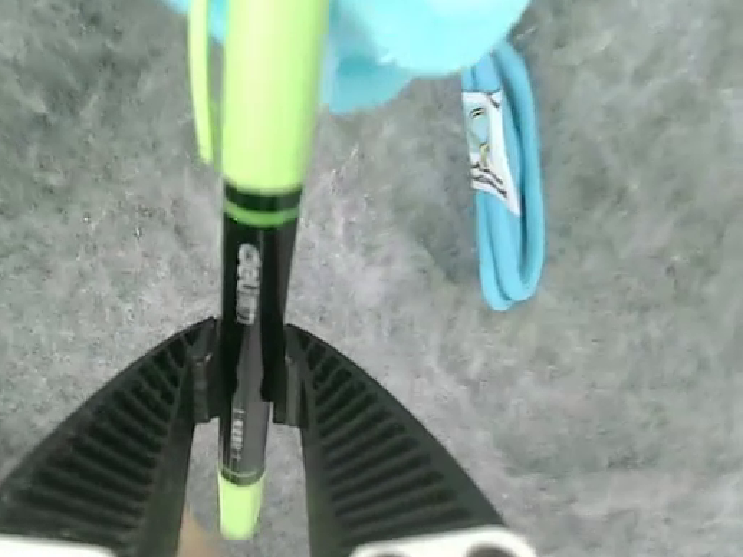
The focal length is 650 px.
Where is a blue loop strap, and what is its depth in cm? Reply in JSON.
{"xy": [502, 127], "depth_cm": 20.0}
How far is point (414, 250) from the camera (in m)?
0.218
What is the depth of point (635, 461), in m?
0.257
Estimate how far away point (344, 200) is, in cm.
21.0
